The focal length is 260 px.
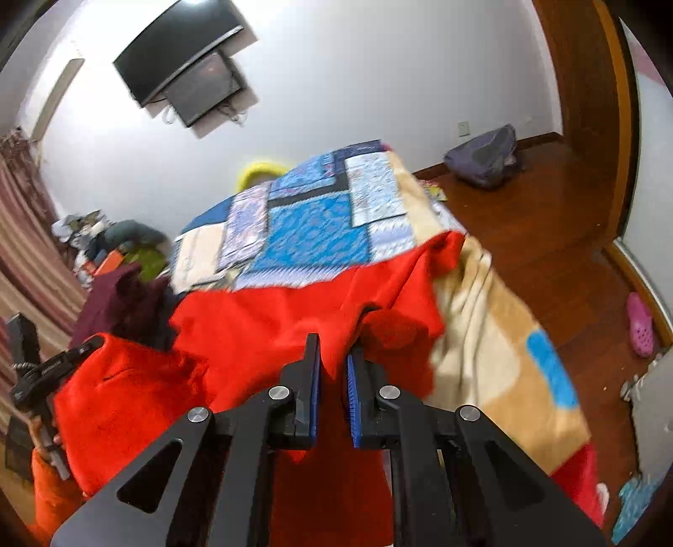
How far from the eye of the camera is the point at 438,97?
1.10 m

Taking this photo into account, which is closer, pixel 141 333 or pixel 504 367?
pixel 504 367

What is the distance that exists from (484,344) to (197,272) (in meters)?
0.71

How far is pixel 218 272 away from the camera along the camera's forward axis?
67.2 cm

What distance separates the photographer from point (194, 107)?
101.4 cm

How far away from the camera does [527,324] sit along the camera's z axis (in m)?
0.24

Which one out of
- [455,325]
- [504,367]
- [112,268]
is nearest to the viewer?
[504,367]

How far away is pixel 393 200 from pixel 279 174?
1043mm

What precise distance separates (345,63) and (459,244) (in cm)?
127.2

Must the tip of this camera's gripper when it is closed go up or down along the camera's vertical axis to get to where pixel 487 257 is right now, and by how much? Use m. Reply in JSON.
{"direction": "up", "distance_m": 0.071}

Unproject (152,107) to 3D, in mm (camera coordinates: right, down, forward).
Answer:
(-1044, -1018, 1003)

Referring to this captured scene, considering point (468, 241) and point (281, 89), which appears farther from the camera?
point (281, 89)

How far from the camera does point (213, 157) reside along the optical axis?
4.299 feet

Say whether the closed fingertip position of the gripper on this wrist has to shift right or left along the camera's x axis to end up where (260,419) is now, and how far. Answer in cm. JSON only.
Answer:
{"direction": "left", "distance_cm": 2.0}

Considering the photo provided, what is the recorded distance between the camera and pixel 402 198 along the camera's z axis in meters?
0.56

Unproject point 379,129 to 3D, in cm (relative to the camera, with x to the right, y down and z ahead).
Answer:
(28.9, -85.0, 126.7)

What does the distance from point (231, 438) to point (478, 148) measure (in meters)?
1.48

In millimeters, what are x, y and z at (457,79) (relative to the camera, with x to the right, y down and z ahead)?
(738, -1144, 1001)

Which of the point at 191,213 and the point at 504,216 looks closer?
the point at 504,216

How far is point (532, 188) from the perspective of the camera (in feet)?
3.32

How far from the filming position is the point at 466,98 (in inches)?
42.57

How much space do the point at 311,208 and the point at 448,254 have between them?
42.7 cm

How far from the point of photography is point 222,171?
4.525 feet

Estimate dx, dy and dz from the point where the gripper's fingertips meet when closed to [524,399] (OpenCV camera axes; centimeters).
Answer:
(18.6, 7.8, 4.5)

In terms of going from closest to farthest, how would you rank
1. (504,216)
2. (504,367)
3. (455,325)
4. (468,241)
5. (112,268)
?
(504,367), (455,325), (468,241), (504,216), (112,268)

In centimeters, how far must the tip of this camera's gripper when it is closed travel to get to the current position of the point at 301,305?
24.2

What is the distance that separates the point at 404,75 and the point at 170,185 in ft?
5.12
